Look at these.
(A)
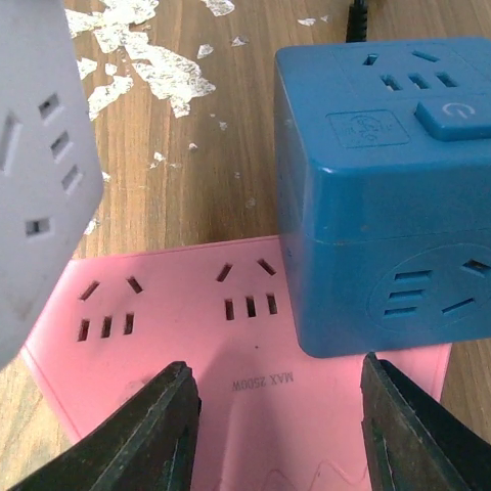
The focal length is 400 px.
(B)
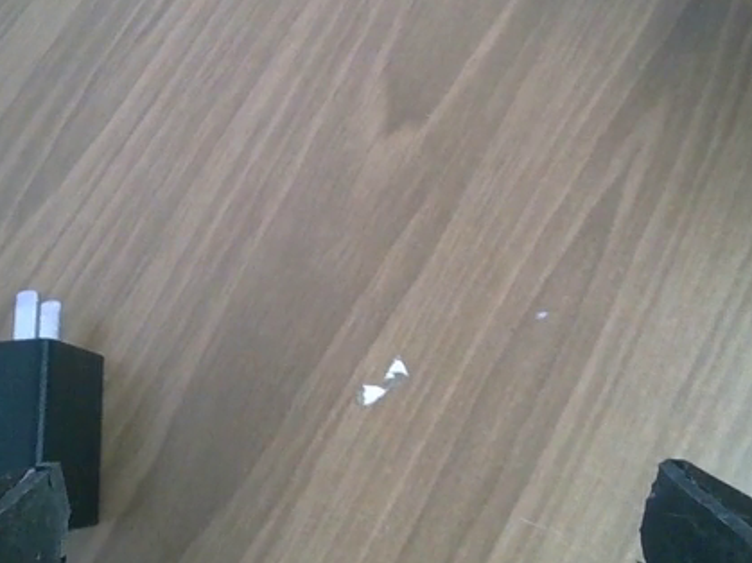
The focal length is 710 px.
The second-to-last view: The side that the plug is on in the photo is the right.
